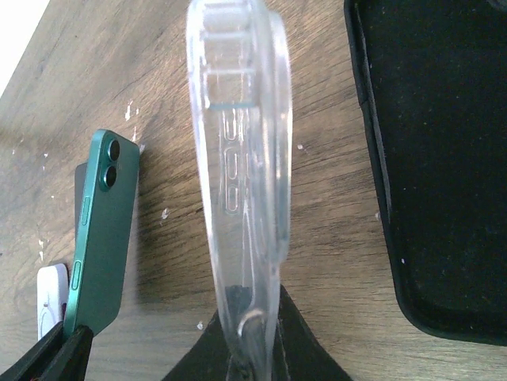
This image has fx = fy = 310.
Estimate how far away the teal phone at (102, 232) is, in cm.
20.9
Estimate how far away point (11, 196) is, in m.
0.551
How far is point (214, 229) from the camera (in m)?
0.060
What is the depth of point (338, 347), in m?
0.144
